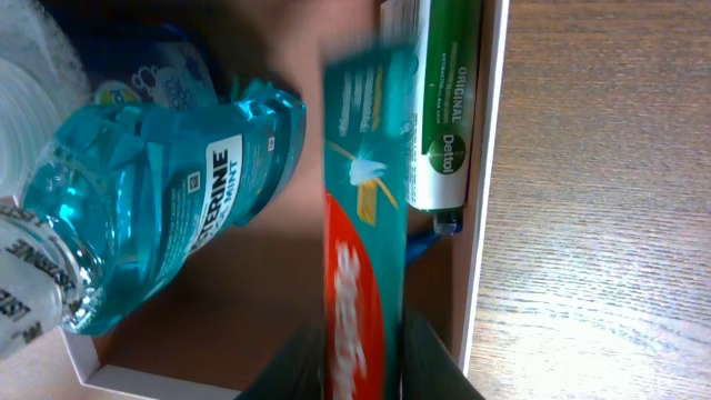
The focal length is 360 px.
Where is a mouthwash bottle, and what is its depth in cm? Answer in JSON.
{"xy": [157, 173], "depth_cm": 10.3}
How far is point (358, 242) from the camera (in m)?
0.07
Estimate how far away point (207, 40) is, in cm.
20.5
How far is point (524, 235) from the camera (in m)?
0.21
